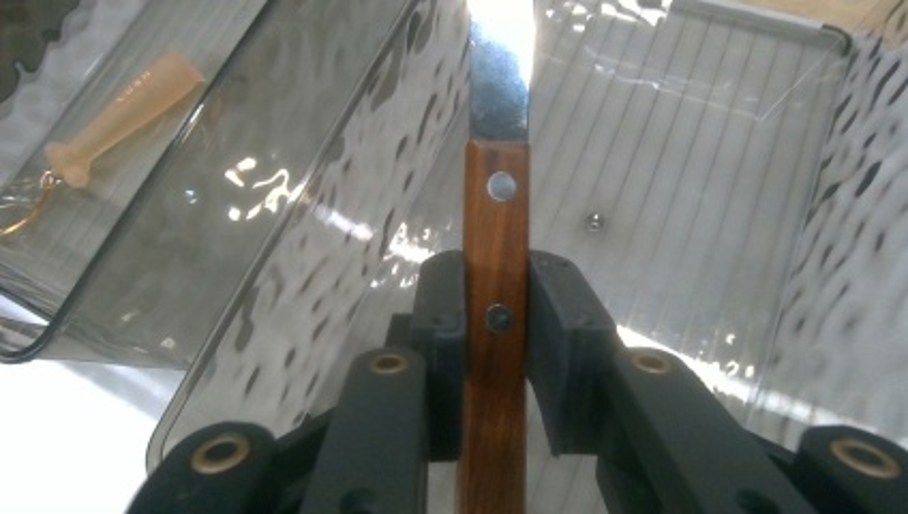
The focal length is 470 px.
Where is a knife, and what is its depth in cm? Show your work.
Pixel: (502, 26)
Edges: (465, 256), (527, 257)
Size in pixels = √((527 − 465)² + (257 − 256)²) = 62 px
Actual size ≈ 1.1 cm
Depth = focal length × actual size ÷ size in pixels = 470 × 1.1 ÷ 62 = 8.3 cm
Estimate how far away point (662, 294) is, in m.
0.181
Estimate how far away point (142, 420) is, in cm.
19.0
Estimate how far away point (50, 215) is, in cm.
22.2
